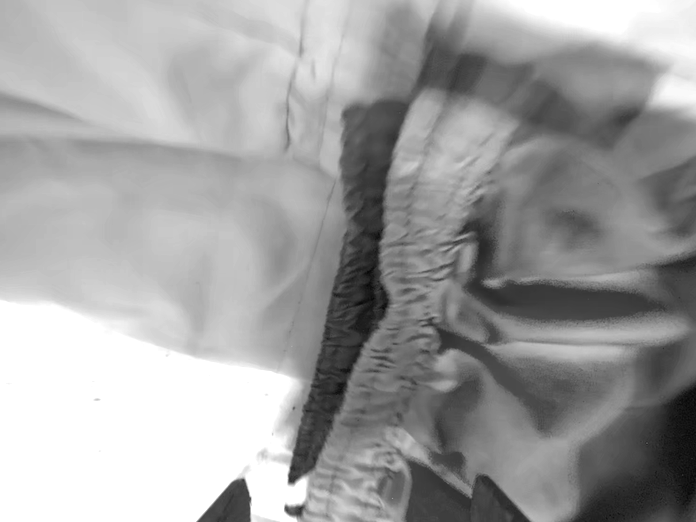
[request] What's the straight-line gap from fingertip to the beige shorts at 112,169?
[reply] 0.134 m
